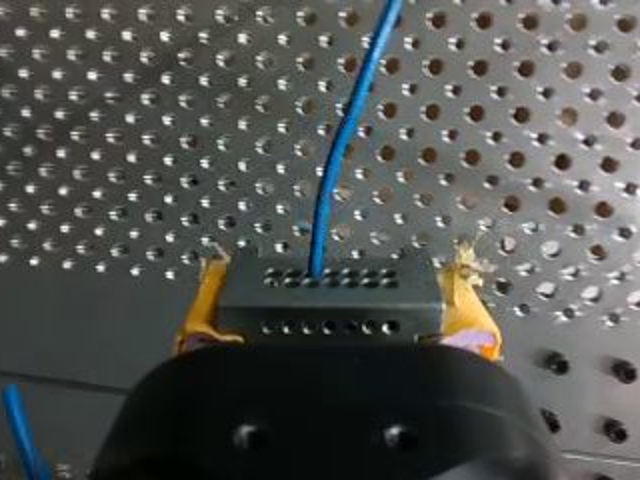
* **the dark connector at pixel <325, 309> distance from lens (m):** 0.108
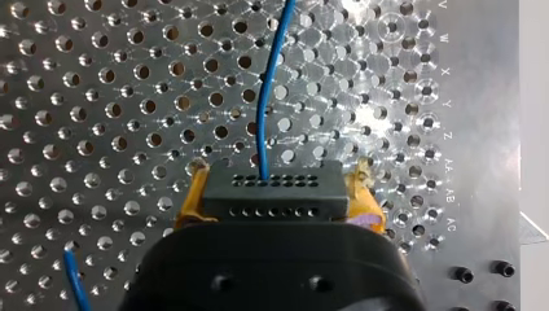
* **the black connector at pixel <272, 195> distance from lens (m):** 0.109
